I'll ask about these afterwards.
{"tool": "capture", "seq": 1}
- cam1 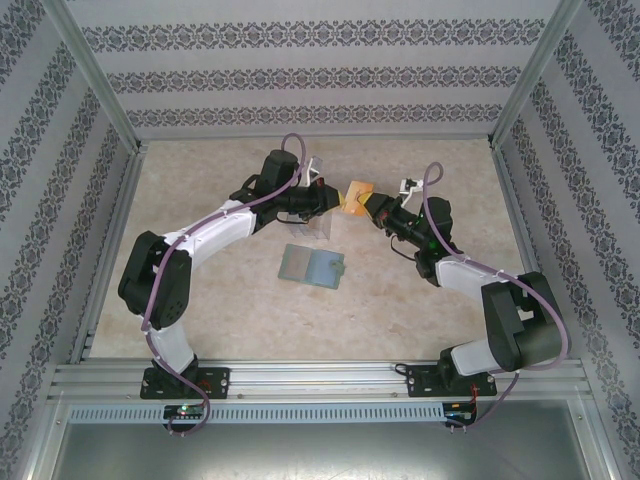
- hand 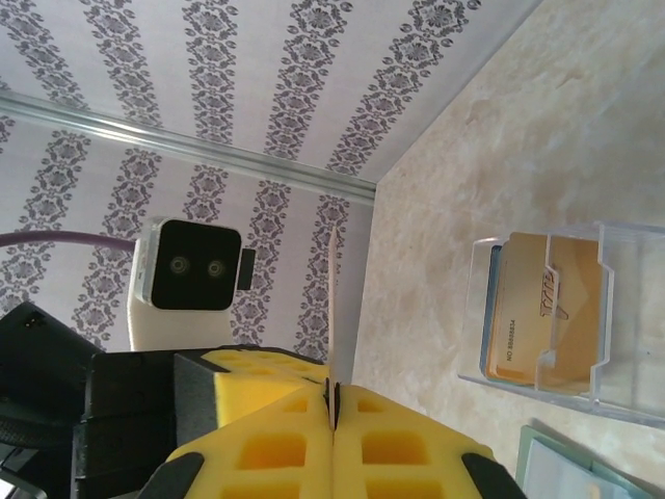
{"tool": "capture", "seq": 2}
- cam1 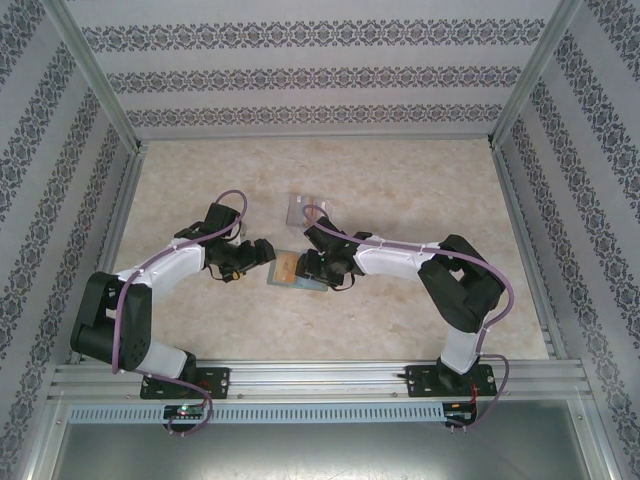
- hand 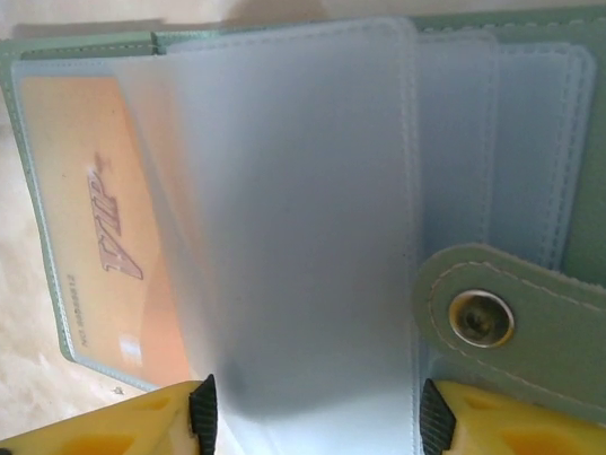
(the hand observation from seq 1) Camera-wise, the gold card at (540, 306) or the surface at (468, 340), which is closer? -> Looks like the gold card at (540, 306).
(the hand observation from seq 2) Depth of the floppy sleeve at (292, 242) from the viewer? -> Maybe 4 inches.
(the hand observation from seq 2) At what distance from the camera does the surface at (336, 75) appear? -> It's about 3 inches away.
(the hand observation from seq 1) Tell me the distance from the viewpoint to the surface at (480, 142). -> 18 inches.
